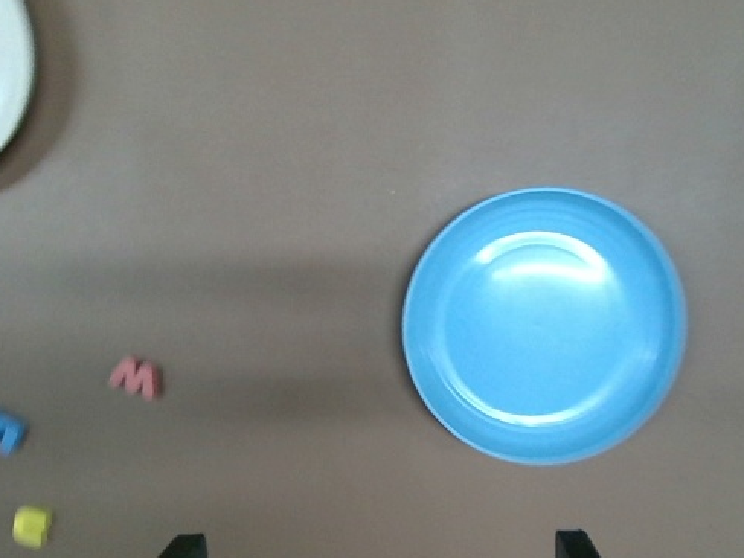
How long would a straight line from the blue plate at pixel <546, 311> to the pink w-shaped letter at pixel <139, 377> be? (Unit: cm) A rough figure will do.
31
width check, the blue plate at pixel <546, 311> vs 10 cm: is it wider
yes
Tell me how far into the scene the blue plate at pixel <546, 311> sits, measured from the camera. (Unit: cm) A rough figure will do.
43
